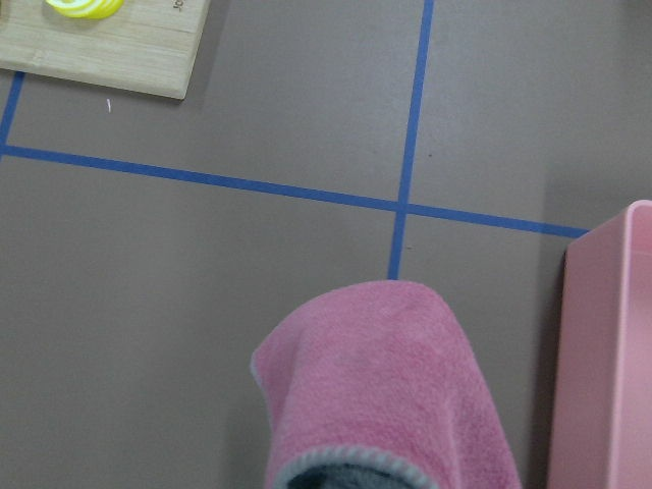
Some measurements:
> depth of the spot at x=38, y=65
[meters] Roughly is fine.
Approximately 0.46 m
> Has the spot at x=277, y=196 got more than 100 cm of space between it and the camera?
Nope
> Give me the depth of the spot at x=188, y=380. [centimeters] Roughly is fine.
Approximately 41 cm
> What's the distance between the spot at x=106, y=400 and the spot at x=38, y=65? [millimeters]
Approximately 326 mm
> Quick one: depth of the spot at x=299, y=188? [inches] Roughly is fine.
Approximately 18 in
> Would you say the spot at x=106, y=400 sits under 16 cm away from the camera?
Nope
